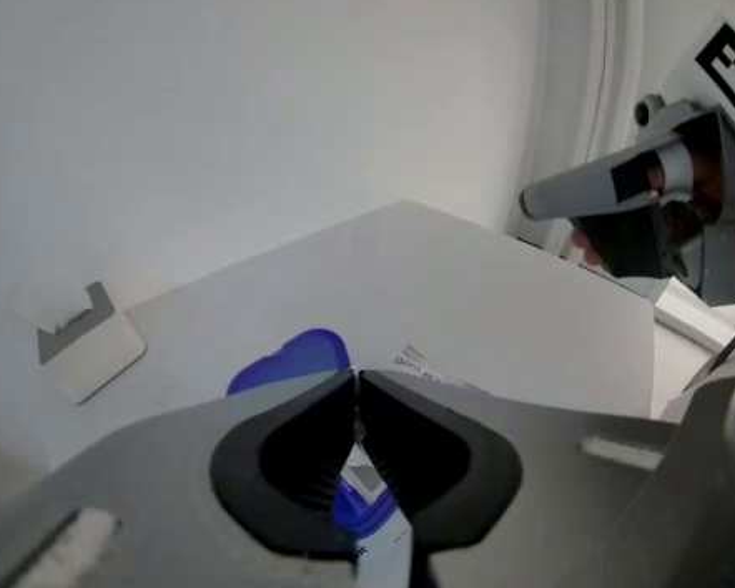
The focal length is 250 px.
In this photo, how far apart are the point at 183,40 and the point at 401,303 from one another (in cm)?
44.9

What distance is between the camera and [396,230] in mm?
499

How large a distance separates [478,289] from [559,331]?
12.7 cm

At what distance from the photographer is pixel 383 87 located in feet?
1.299

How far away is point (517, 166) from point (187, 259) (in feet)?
5.116

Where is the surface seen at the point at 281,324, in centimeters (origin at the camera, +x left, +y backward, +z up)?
(10.5, -30.3, -4.0)

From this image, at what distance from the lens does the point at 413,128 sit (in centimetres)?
51.5

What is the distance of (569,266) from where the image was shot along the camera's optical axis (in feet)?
1.344

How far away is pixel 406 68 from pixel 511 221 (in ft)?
4.627

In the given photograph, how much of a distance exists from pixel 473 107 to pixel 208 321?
902mm

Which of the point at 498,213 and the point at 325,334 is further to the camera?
the point at 498,213

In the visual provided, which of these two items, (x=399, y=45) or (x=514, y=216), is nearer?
(x=399, y=45)

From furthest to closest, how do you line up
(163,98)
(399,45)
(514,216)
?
(514,216)
(399,45)
(163,98)

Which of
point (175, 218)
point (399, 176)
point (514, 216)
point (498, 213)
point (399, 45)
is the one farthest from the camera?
point (514, 216)

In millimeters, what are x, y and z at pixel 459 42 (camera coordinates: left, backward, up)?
(-267, -451, 660)

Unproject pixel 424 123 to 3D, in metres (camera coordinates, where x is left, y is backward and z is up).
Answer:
(-0.151, -0.530, 0.419)

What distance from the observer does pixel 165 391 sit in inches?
8.69

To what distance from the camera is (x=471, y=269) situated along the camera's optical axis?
0.401 m

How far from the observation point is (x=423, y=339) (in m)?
0.295

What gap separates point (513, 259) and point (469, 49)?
636mm

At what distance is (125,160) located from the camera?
0.200 metres

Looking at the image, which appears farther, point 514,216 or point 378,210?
point 514,216

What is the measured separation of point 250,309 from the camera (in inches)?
12.54
